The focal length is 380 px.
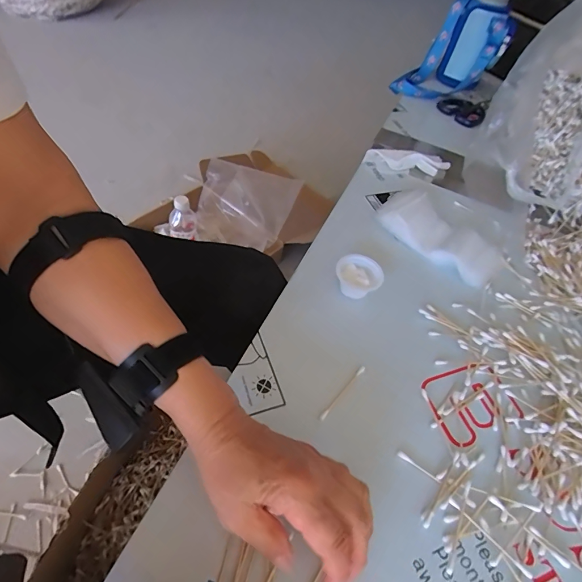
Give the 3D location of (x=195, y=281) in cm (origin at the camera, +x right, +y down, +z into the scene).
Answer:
(-11.3, -1.2, 45.4)

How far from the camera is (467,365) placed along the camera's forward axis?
1.337 feet

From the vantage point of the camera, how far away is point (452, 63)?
842 millimetres

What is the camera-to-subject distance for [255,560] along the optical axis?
28.3 cm

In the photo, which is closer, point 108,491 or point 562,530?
point 562,530

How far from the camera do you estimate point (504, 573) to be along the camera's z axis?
0.972ft

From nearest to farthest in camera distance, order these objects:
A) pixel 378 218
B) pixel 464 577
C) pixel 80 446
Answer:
pixel 464 577, pixel 378 218, pixel 80 446

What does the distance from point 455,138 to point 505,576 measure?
66.1 cm

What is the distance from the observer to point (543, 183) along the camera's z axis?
560 millimetres

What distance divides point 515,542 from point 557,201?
45.5cm

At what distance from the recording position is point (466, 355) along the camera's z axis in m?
0.413

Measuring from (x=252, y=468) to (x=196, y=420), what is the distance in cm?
5.1

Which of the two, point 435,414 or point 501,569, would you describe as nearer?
point 501,569

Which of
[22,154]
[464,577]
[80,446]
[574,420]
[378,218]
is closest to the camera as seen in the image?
[22,154]

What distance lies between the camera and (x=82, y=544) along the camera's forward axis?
0.593 meters

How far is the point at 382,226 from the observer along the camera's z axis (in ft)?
1.711

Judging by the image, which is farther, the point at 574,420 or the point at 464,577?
the point at 574,420

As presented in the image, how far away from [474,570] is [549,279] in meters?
0.358

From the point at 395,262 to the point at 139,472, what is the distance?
1.800ft

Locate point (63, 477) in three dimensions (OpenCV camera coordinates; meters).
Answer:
(-0.408, 0.335, 0.686)

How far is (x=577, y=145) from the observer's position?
49.5cm

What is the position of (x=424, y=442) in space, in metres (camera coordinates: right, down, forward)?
(0.123, 0.140, 0.352)

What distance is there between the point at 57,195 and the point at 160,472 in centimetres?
55.7
